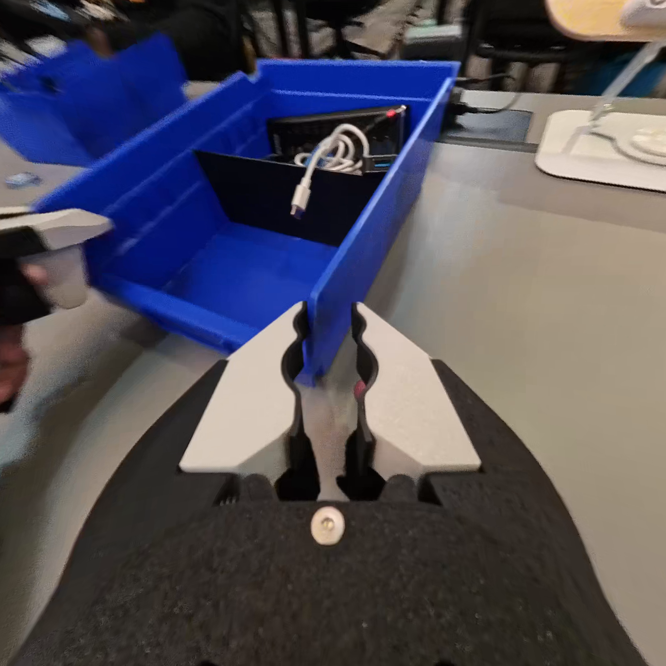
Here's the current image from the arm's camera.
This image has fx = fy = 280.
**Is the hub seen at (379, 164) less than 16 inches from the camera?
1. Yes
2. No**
1

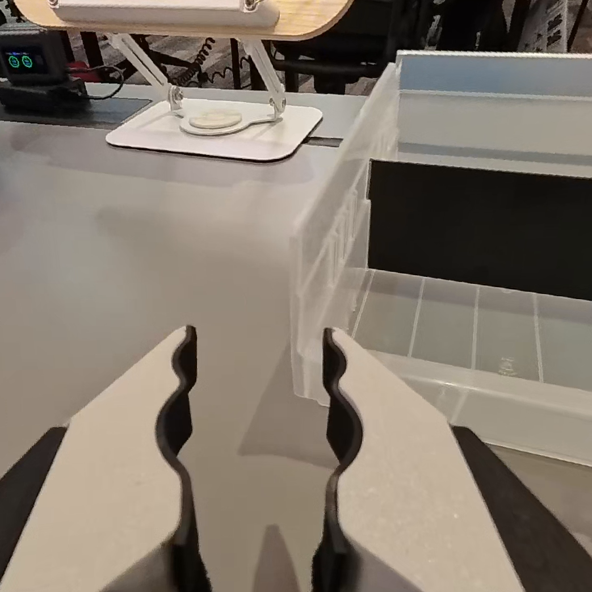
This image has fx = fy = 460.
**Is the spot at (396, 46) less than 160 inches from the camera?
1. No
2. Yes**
2

